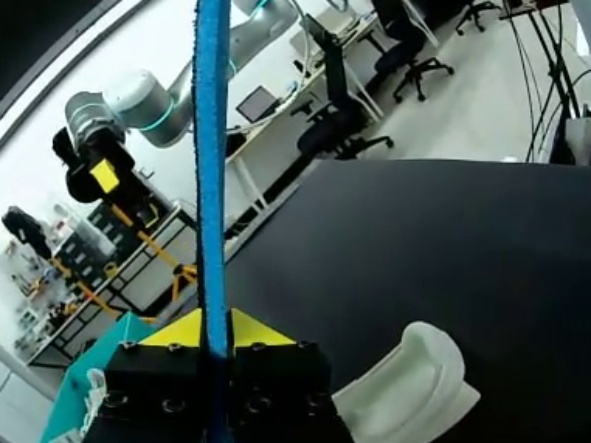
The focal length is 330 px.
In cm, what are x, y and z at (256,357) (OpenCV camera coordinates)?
(-0.9, 3.8, 8.5)

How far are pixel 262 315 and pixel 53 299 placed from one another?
3.196 metres

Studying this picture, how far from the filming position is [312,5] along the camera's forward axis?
3.251m

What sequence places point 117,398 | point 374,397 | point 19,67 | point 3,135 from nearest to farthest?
point 117,398
point 374,397
point 19,67
point 3,135

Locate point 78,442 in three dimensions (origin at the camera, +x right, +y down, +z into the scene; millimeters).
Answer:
(-434, 522, 489)

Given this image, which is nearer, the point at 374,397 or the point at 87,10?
the point at 374,397

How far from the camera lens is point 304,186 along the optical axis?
100.4 centimetres

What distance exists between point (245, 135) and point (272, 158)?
530 mm

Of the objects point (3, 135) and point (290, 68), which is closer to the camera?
point (3, 135)

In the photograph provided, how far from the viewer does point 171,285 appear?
3.223 m

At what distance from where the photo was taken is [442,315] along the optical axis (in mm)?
378

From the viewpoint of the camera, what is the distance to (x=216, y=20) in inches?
2.48

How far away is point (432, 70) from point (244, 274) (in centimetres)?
302.5

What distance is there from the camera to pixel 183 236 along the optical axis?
3.132 metres

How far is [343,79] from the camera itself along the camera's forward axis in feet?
7.546

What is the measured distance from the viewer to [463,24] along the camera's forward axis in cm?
303.9

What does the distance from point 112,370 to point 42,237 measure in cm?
272.4

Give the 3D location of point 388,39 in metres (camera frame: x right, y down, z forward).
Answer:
(1.166, -1.985, 3.216)

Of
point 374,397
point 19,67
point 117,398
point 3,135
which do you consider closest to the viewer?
point 117,398

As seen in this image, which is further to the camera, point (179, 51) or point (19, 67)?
point (179, 51)

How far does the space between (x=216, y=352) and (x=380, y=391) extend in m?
0.250

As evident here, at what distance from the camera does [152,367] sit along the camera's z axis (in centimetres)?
7.1

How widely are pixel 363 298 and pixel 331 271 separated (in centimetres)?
11.9
